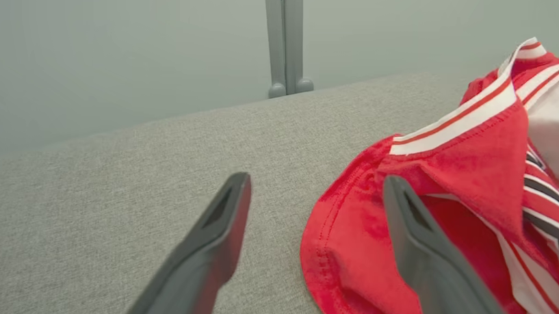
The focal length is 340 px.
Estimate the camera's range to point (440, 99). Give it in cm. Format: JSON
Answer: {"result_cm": 38.1}
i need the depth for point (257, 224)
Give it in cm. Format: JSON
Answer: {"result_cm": 23.5}
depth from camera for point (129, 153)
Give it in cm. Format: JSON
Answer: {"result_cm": 32.0}
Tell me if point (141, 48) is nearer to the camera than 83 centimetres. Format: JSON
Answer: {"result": true}
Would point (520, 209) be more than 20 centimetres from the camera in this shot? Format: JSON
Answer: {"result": false}
